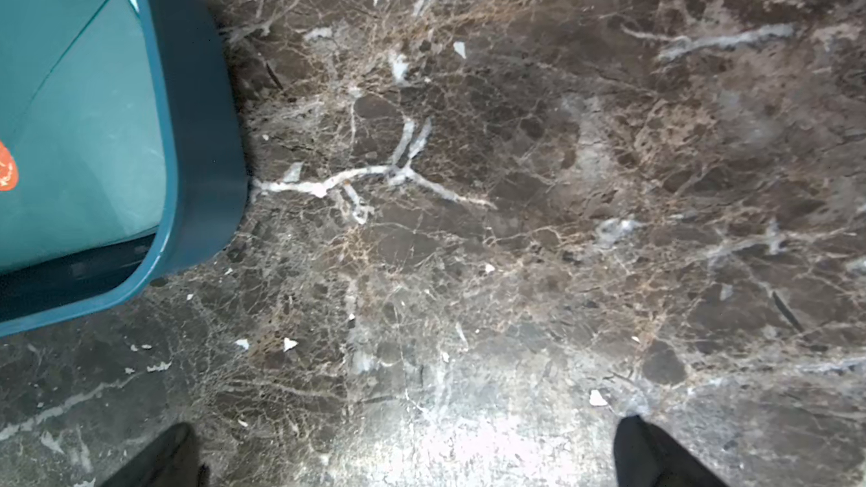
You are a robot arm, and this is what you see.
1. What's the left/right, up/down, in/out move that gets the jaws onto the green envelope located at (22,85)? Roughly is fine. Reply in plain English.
Move the gripper 17 cm left, 4 cm up and 13 cm forward.
